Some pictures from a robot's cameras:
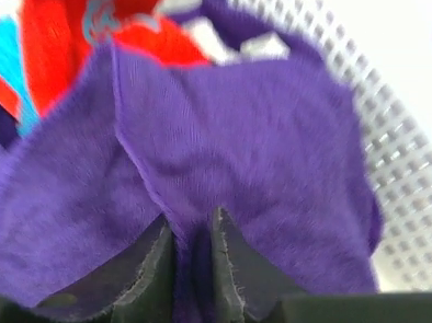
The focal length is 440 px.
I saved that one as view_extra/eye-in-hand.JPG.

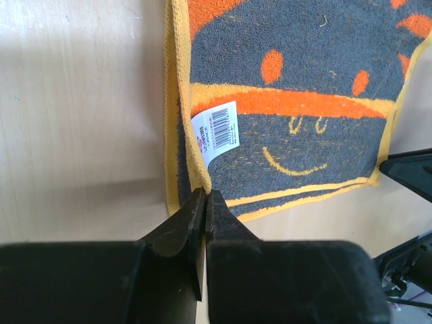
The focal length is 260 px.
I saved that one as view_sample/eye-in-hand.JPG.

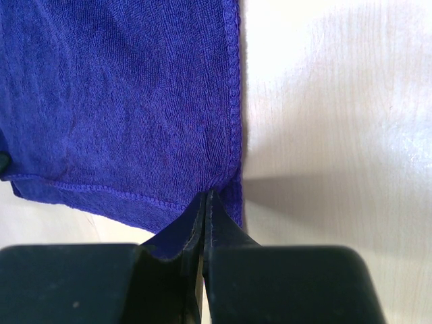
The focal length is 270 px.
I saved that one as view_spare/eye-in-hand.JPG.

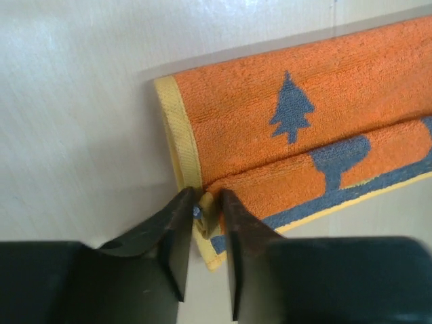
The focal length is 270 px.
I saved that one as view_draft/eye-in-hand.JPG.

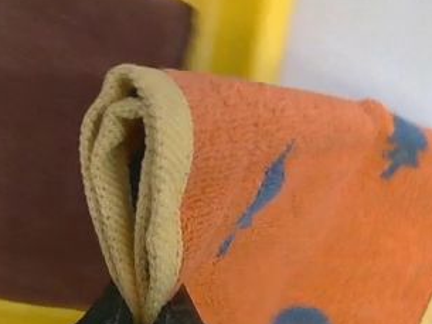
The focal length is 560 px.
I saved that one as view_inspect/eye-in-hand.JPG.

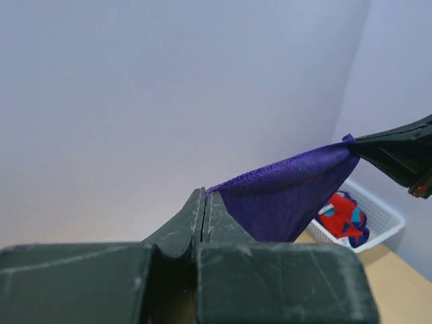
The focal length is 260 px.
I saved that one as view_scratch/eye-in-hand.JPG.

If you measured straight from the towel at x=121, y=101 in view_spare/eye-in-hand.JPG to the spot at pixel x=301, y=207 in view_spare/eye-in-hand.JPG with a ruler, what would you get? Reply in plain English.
A straight line from the towel at x=121, y=101 in view_spare/eye-in-hand.JPG to the spot at pixel x=301, y=207 in view_spare/eye-in-hand.JPG would be 12.5 centimetres long.
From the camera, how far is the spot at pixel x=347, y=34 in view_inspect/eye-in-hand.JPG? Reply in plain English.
The photo places the spot at pixel x=347, y=34 in view_inspect/eye-in-hand.JPG at a depth of 30.0 centimetres.
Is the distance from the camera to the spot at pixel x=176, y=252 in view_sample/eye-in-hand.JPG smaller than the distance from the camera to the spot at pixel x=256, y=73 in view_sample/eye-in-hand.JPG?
yes
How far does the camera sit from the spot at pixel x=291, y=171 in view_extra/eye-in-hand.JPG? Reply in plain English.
Measured from the camera, the spot at pixel x=291, y=171 in view_extra/eye-in-hand.JPG is 18.3 centimetres away.
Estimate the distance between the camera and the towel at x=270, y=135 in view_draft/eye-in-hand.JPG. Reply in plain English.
The towel at x=270, y=135 in view_draft/eye-in-hand.JPG sits 15.2 centimetres from the camera.
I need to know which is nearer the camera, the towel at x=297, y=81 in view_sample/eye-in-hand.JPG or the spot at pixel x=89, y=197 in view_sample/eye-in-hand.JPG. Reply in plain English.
From the camera's viewpoint, the closer of the towel at x=297, y=81 in view_sample/eye-in-hand.JPG and the spot at pixel x=89, y=197 in view_sample/eye-in-hand.JPG is the spot at pixel x=89, y=197 in view_sample/eye-in-hand.JPG.
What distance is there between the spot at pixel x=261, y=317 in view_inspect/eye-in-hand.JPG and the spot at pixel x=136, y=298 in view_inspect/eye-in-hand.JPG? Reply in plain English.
Straight-line distance, the spot at pixel x=261, y=317 in view_inspect/eye-in-hand.JPG to the spot at pixel x=136, y=298 in view_inspect/eye-in-hand.JPG: 11.5 centimetres.
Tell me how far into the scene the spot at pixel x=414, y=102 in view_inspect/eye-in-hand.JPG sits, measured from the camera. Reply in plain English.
The photo places the spot at pixel x=414, y=102 in view_inspect/eye-in-hand.JPG at a depth of 31.0 centimetres.
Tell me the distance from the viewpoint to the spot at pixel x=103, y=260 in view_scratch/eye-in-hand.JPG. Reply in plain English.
The spot at pixel x=103, y=260 in view_scratch/eye-in-hand.JPG lies at roughly 3.2 centimetres from the camera.
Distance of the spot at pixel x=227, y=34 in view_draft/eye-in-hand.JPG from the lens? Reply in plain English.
The spot at pixel x=227, y=34 in view_draft/eye-in-hand.JPG appears at a camera distance of 13.8 centimetres.
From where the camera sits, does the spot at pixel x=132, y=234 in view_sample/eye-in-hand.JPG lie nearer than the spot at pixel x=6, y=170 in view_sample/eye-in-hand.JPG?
no
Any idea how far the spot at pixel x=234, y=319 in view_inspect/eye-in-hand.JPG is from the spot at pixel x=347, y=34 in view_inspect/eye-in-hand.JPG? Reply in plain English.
The spot at pixel x=347, y=34 in view_inspect/eye-in-hand.JPG lies at a distance from the spot at pixel x=234, y=319 in view_inspect/eye-in-hand.JPG of about 17.1 centimetres.
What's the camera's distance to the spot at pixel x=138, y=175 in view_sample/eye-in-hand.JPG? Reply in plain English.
The spot at pixel x=138, y=175 in view_sample/eye-in-hand.JPG lies at roughly 15.3 centimetres from the camera.
